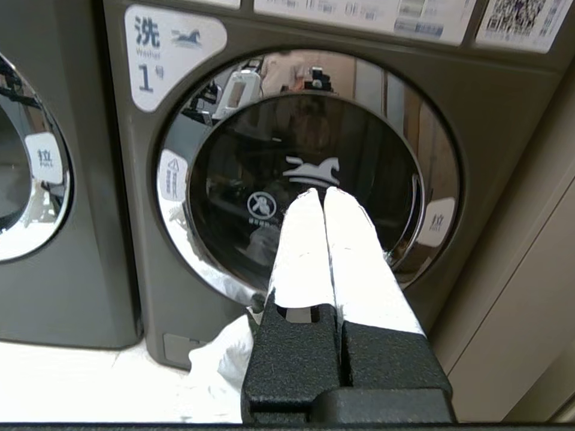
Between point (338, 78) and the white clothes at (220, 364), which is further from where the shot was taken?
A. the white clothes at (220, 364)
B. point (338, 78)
A

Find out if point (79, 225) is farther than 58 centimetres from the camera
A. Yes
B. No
A

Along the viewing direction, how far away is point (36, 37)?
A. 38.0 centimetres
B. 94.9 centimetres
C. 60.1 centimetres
C

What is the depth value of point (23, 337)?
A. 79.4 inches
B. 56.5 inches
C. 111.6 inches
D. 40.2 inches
D

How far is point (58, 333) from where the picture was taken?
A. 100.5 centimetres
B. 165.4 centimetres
A

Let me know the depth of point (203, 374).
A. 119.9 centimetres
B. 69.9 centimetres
B

